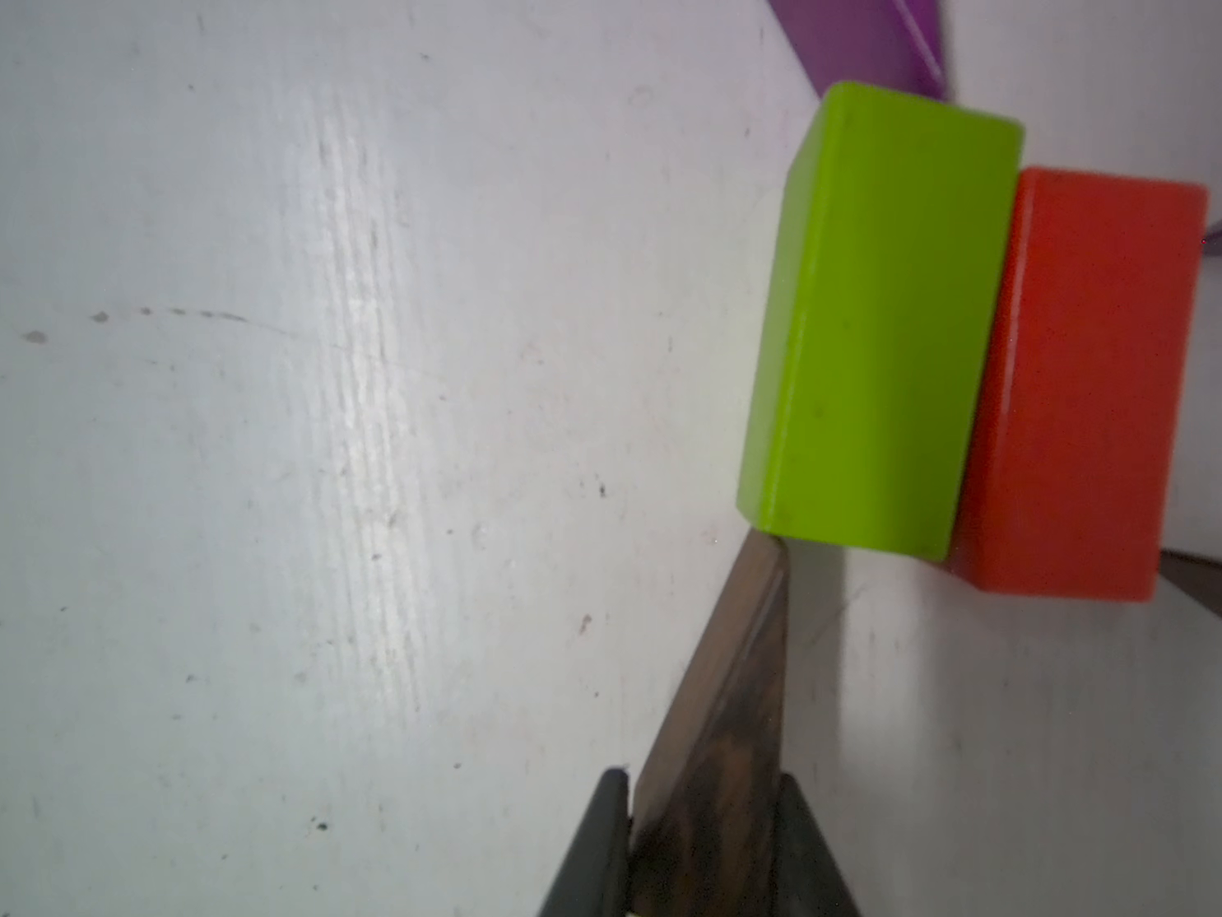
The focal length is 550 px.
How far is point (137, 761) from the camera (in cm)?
11.2
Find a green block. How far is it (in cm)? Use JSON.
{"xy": [906, 166], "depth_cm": 8.3}
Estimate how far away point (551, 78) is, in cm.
10.6
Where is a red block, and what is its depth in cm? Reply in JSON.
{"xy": [1075, 423], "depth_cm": 8.7}
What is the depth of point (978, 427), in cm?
9.0
